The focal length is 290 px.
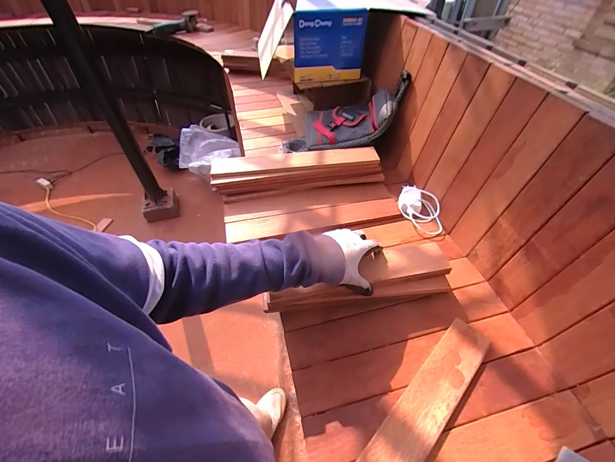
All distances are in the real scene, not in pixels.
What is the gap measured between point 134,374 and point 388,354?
15.87 inches

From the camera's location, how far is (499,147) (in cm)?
53.2

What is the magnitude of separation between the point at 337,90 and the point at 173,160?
5.763 feet

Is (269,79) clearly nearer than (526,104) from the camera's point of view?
No

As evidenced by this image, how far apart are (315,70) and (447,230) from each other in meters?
0.585

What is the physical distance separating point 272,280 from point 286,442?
998 mm

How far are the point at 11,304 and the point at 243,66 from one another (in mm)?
1374

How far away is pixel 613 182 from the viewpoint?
1.244 ft

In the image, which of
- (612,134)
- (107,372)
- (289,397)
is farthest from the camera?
(289,397)

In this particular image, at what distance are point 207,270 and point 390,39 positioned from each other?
77.6cm

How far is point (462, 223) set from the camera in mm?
633

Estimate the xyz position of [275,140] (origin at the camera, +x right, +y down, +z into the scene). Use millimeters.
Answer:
(-106, -299, 952)

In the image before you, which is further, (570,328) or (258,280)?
(570,328)

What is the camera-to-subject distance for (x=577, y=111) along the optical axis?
411mm

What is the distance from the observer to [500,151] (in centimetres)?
52.9

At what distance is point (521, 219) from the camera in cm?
50.0

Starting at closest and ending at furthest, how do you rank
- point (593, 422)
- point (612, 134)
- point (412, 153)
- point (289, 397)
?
point (612, 134)
point (593, 422)
point (412, 153)
point (289, 397)

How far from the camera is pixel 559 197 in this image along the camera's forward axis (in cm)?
44.1

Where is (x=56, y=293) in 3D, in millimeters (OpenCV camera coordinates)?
(-168, 42, 193)

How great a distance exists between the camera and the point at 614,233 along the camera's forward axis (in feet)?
1.270

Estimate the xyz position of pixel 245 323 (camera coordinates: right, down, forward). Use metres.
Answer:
(-0.302, 0.447, 1.397)

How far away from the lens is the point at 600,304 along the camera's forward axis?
40.8 centimetres

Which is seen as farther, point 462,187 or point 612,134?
point 462,187
